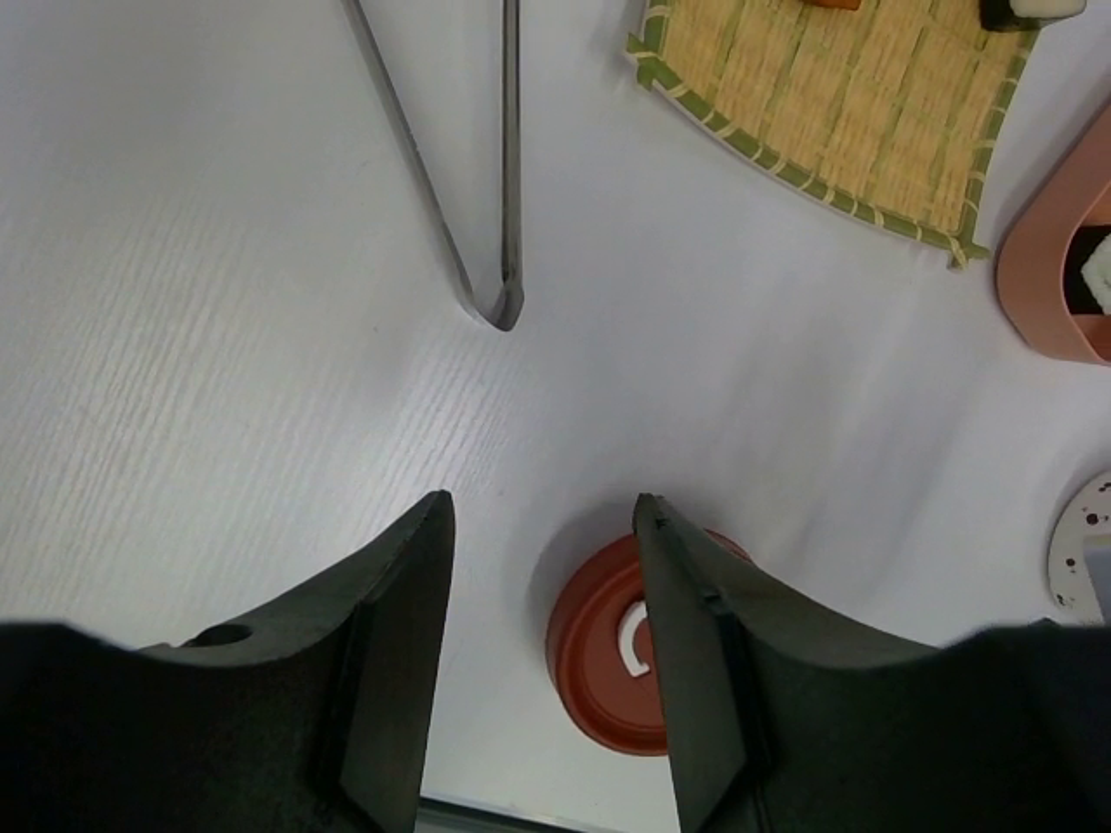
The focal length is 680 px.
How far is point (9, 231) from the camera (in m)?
0.24
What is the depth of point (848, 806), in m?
0.05
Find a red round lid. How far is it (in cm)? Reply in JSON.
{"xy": [599, 637], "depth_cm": 32.0}
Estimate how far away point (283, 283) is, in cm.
27.0
